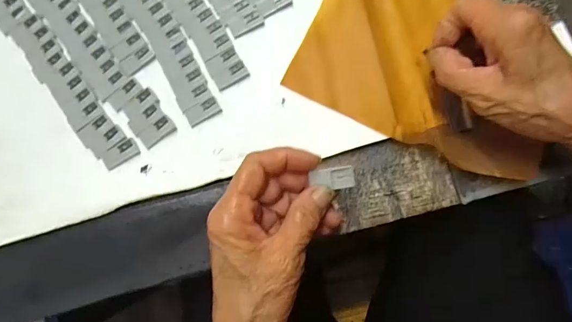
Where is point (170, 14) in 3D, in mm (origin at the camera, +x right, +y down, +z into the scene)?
(-94, -119, 298)

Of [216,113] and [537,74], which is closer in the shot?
[537,74]

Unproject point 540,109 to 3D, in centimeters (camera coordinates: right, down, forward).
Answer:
(14.1, -2.9, 20.5)

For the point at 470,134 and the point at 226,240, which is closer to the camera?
the point at 226,240

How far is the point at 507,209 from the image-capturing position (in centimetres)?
44.3

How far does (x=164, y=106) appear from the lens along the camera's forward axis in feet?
0.944

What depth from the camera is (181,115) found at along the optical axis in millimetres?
287

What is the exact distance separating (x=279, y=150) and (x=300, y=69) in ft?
0.317

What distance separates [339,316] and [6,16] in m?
0.453

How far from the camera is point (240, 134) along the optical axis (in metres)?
0.285

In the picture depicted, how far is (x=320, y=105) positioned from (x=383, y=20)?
8.9 centimetres

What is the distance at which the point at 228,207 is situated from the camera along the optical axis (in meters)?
0.206

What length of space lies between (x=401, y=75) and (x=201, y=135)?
16.3 cm

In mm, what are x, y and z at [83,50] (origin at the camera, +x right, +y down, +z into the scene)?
(-163, -89, 296)

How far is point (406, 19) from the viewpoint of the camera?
30.0 centimetres

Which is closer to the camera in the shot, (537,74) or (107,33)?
(537,74)

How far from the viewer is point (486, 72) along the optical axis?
0.221 m

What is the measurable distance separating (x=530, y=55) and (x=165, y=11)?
0.261 m

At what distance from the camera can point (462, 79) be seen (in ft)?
0.752

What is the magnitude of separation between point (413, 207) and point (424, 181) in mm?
22

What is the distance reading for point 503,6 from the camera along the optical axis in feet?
0.691
